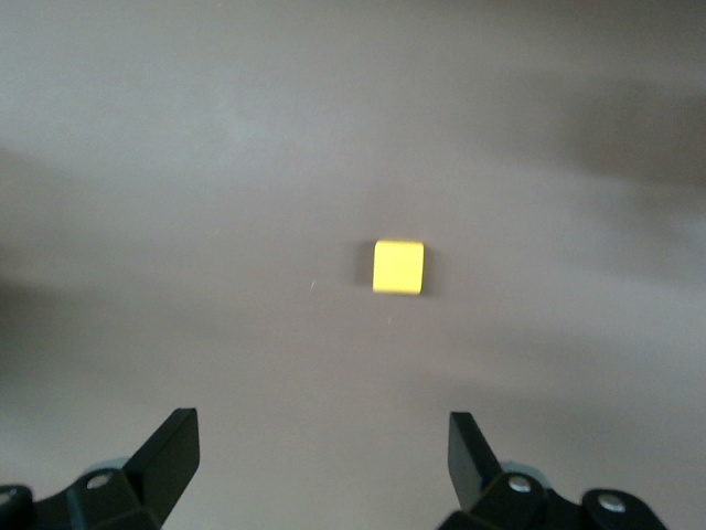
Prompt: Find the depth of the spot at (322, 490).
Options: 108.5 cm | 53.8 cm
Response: 53.8 cm

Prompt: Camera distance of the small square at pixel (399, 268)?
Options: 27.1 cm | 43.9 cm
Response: 43.9 cm

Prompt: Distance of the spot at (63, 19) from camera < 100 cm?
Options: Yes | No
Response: Yes

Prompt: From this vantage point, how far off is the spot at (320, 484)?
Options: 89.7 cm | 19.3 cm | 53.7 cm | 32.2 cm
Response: 53.7 cm

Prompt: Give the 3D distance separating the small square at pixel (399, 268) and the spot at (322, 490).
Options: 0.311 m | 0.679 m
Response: 0.311 m

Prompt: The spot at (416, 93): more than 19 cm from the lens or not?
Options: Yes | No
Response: Yes

